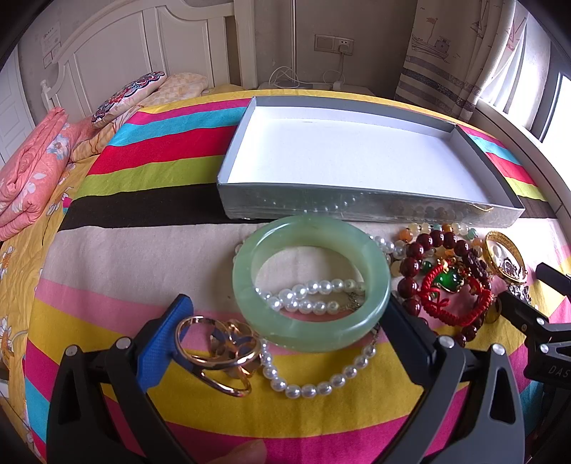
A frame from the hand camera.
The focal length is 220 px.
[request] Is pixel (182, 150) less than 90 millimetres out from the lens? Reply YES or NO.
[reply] NO
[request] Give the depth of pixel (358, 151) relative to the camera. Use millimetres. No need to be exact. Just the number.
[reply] 199
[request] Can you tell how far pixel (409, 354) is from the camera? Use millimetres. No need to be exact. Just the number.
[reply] 68
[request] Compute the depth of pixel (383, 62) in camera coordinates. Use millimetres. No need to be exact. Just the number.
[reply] 715
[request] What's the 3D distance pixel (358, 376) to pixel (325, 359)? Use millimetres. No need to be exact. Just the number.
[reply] 20
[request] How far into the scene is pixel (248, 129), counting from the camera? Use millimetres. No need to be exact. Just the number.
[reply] 201
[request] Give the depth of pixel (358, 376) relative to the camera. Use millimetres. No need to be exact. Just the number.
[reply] 90
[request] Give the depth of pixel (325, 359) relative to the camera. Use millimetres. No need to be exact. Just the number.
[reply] 97
